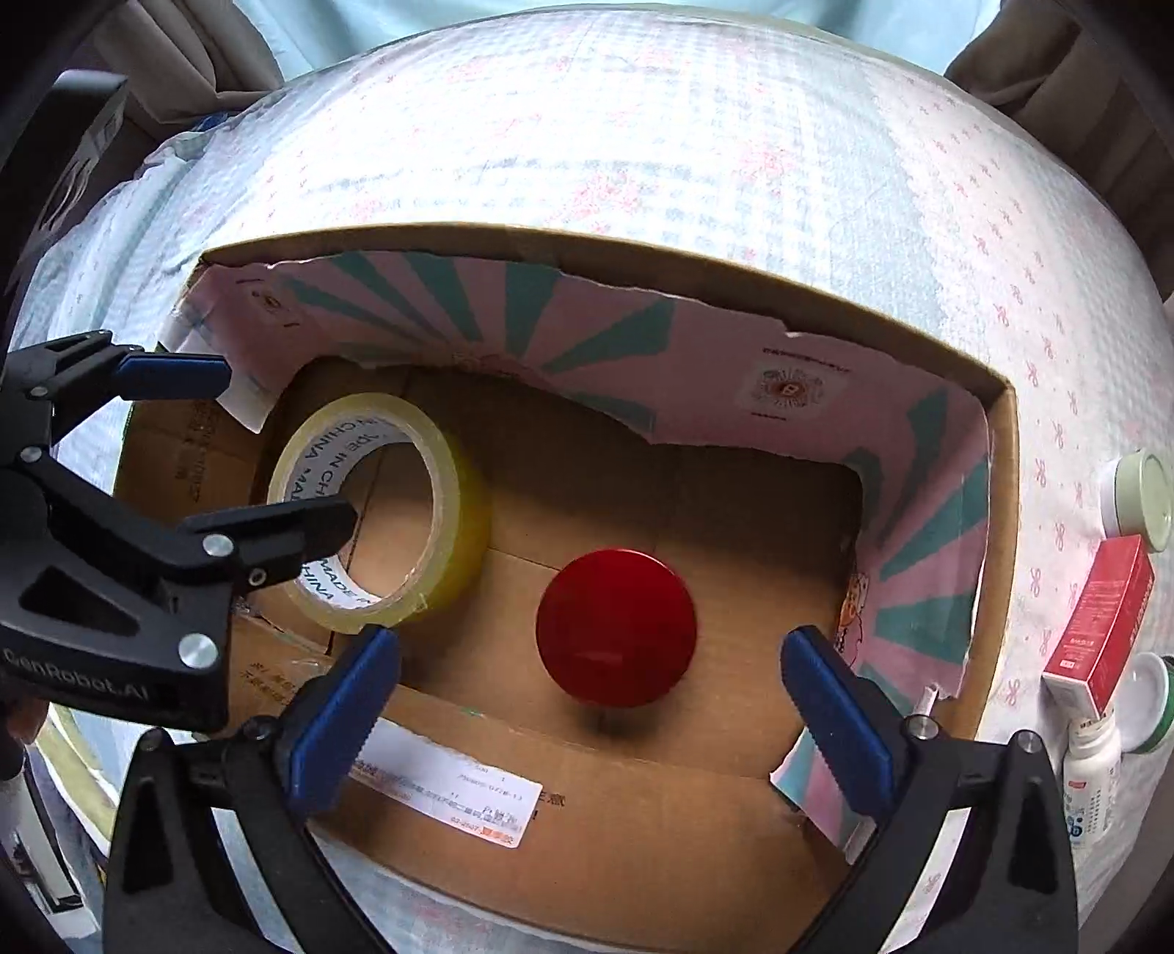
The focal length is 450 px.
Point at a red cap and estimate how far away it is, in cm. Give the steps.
Location: (617, 621)
Endpoints: (536, 628), (695, 628)
Size in pixels = 695 - 536 = 159 px
Physical size ≈ 5.0 cm
Distance from the camera = focal length * physical size / size in pixels = 450 * 5.0 / 159 = 14.2 cm
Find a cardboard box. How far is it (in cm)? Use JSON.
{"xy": [666, 842], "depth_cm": 10.7}
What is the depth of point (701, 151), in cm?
20.1
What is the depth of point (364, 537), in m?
0.192
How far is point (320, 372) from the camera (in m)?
0.204
